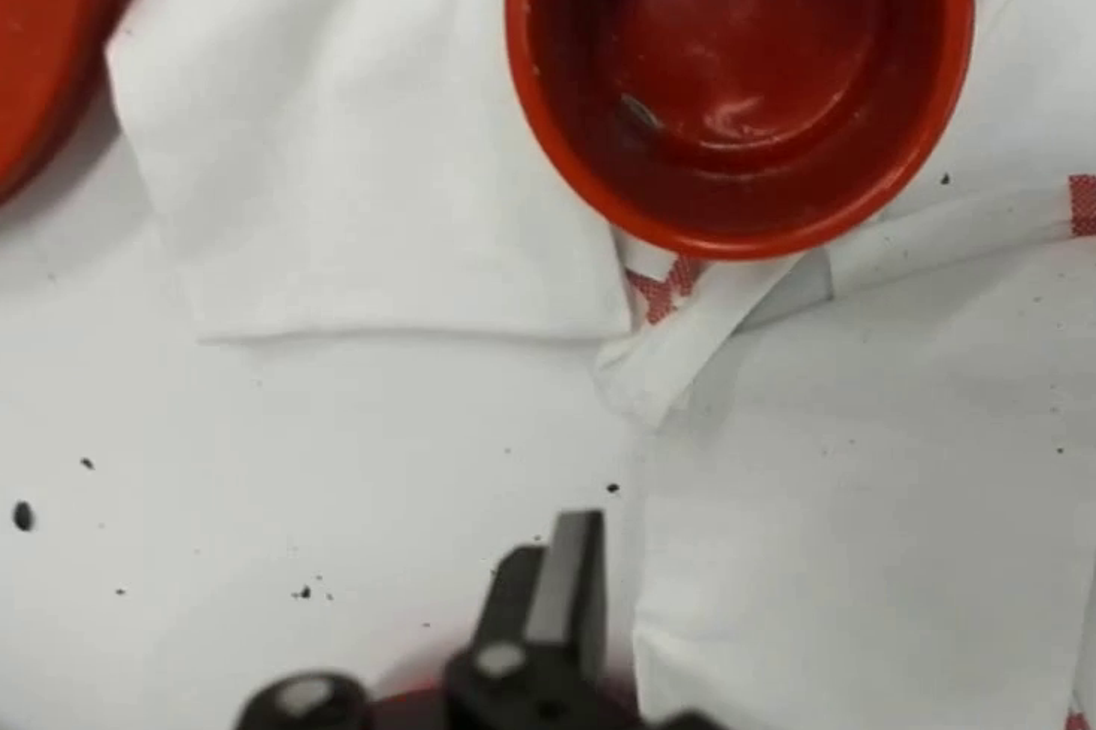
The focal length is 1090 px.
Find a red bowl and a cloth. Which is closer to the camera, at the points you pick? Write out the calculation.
Red bowl: at (742, 18), depth ≈ 29.6 cm
Cloth: at (881, 462), depth ≈ 34.6 cm
Compare the depths: 29.6 < 34.6
Closer to the camera: red bowl
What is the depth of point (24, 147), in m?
0.306
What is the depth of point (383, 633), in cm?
40.7
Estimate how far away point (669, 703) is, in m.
0.397
